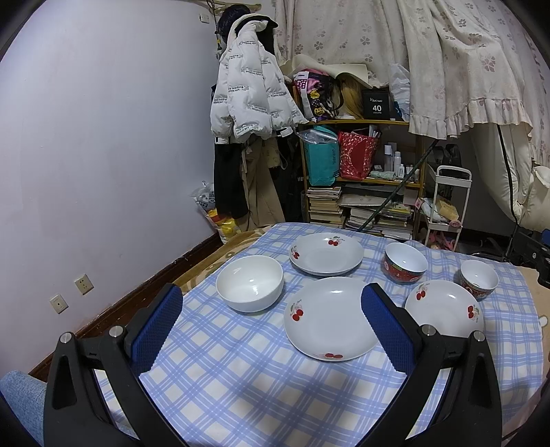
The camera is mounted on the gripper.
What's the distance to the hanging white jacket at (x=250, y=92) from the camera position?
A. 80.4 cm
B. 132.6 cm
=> A
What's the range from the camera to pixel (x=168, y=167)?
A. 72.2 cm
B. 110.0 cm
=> B
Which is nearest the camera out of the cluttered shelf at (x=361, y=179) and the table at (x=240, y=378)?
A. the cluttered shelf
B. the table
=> B
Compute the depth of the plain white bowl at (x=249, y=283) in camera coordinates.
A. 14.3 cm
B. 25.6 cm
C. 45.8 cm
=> C
